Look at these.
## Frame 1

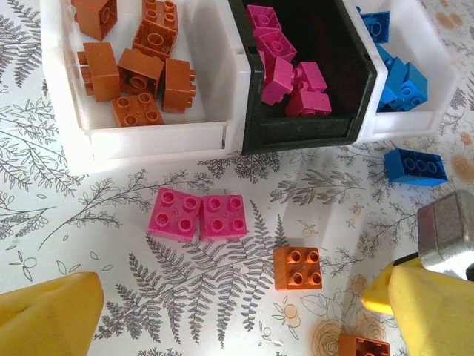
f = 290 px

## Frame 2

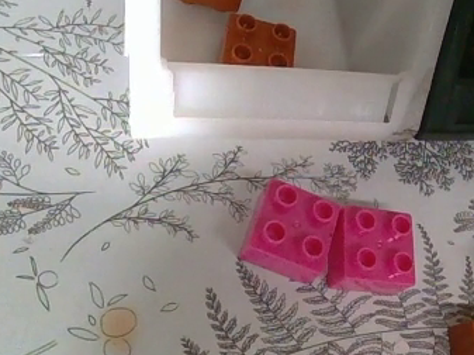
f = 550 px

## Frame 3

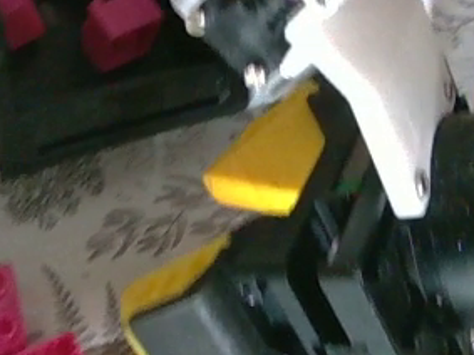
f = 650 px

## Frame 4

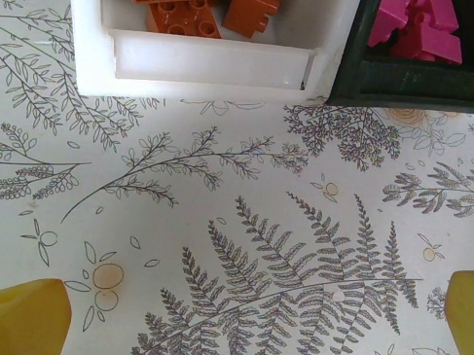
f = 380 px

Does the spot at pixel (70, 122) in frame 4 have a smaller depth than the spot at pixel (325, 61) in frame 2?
Yes.
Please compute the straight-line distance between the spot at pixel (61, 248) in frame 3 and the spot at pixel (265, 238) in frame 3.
149 millimetres.
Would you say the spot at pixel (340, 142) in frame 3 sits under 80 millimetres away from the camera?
No.
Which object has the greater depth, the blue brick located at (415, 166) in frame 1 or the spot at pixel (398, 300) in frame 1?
The blue brick located at (415, 166) in frame 1.
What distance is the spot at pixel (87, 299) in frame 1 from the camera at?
87 millimetres.
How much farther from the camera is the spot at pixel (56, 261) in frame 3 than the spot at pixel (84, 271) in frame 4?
107 millimetres.
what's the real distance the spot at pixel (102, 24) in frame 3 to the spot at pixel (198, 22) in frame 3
162 millimetres.
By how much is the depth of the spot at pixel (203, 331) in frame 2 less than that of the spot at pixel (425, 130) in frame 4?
38 millimetres.
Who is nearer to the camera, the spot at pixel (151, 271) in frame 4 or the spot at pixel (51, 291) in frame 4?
The spot at pixel (51, 291) in frame 4.
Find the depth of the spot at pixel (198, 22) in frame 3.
146 millimetres.
